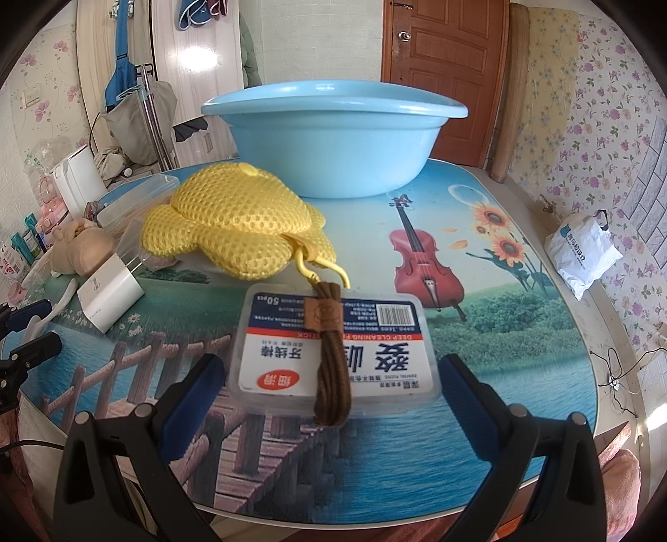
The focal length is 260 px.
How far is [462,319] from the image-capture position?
0.131m

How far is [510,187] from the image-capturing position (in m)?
1.394

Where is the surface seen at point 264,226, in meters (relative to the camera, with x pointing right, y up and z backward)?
(-0.029, 0.024, -0.109)

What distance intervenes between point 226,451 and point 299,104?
175 millimetres

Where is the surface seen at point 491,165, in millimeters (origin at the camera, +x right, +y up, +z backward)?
(1181, 848, -1470)

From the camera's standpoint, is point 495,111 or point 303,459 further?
point 495,111

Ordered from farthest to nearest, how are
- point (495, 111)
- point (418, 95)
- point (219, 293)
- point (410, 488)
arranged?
1. point (495, 111)
2. point (418, 95)
3. point (219, 293)
4. point (410, 488)

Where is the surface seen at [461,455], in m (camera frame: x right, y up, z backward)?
(0.056, -0.076, -0.081)

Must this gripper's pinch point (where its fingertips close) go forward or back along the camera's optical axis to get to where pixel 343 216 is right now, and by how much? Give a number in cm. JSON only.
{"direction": "forward", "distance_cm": 6.8}

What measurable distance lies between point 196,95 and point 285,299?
3.397 ft

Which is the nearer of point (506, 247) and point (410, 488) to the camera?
point (410, 488)

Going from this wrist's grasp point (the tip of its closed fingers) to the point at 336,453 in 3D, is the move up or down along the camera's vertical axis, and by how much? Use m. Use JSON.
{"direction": "down", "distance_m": 0.034}

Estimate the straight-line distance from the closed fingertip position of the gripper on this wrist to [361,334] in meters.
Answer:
0.038

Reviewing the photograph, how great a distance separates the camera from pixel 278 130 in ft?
0.483

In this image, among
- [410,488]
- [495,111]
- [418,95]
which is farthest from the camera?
[495,111]

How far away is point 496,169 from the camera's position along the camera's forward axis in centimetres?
141.1

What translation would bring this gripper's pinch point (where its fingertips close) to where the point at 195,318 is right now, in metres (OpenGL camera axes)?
(-0.079, 0.015, -0.002)

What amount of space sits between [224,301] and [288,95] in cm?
28.4

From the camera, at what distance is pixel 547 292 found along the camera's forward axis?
14.3 cm

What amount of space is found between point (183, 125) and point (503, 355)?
1.128 metres

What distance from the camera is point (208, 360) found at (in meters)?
0.090

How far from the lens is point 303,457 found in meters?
0.086

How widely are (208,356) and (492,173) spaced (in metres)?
1.993

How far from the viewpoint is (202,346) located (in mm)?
119

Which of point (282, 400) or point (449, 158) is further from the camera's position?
point (449, 158)

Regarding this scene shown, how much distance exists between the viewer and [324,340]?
9.1 centimetres

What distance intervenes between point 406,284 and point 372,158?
94 millimetres
